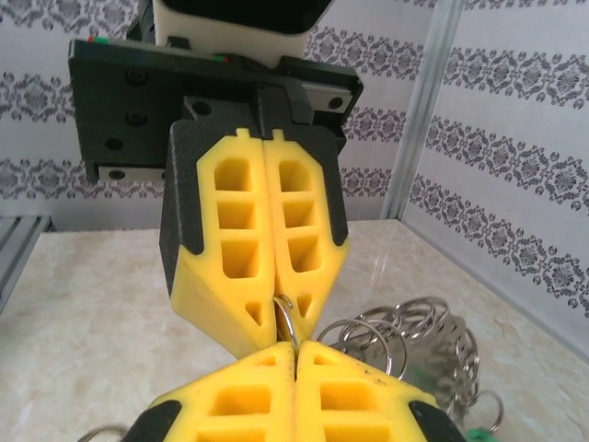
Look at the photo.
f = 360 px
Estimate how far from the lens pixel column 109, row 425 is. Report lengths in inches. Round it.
~13 in.
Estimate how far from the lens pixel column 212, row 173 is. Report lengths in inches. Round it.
~4 in.
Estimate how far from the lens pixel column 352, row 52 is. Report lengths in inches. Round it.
~27 in.
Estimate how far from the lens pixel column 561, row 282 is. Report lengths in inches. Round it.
~22 in.
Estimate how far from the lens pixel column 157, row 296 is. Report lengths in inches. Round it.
~19 in.
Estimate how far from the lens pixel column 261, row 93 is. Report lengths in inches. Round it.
~5 in.
